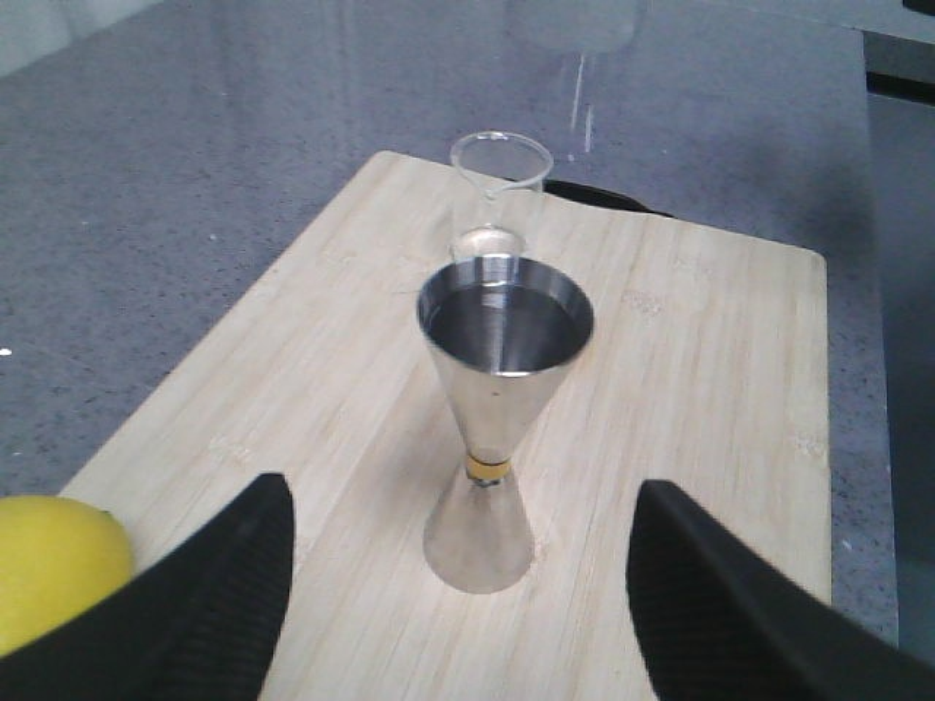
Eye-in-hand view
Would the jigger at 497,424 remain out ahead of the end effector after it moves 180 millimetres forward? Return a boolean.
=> false
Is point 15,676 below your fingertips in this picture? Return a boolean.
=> true
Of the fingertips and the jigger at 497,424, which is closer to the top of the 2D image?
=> the jigger at 497,424
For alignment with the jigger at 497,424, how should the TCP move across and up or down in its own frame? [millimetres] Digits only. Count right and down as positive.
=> [+9, +21]
